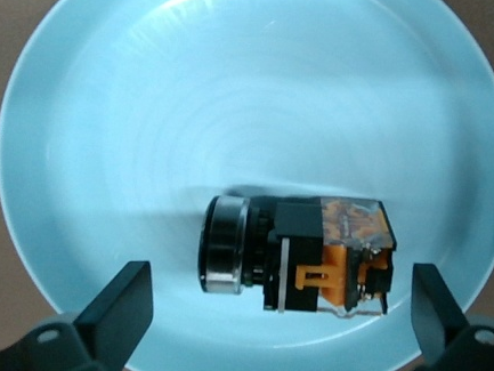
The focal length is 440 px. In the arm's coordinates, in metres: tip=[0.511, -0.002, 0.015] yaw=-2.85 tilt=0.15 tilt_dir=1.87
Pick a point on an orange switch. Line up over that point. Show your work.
Orange switch: at (307, 253)
Going straight down, the gripper lands at: (281, 287)
Gap right in the image ≈ 0.010 m
Gap up in the image ≈ 0.022 m
Image right, in the arm's axes = (cos(yaw), sin(yaw)) = (cos(-2.85), sin(-2.85)) = (-0.958, -0.287)
Image up, in the arm's axes = (-sin(yaw), cos(yaw)) = (0.287, -0.958)
Move = gap right × image right + gap up × image up = 0.010 × (-0.958, -0.287) + 0.022 × (0.287, -0.958) = (-0.003, -0.024) m
New position = tip + move = (0.511, -0.002) + (-0.003, -0.024) = (0.508, -0.026) m
Distance to move = √((-0.003)² + (-0.024)²) = 0.024 m
Lined up before the move (within 0.02 m)? 0.024 ≥ 0.02, so no
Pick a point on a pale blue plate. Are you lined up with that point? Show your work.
Pale blue plate: at (260, 69)
Going straight down, the gripper lands at: (281, 287)
Gap right in the image ≈ -0.006 m
Gap up in the image ≈ 0.080 m
Image right, in the arm's axes = (cos(yaw), sin(yaw)) = (cos(-2.85), sin(-2.85)) = (-0.958, -0.287)
Image up, in the arm's axes = (-sin(yaw), cos(yaw)) = (0.287, -0.958)
Move = gap right × image right + gap up × image up = -0.006 × (-0.958, -0.287) + 0.080 × (0.287, -0.958) = (0.029, -0.075) m
New position = tip + move = (0.511, -0.002) + (0.029, -0.075) = (0.540, -0.077) m
Distance to move = √(0.029² + (-0.075)²) = 0.080 m
Lined up (within 0.02 m)? 0.080 ≥ 0.02, so no
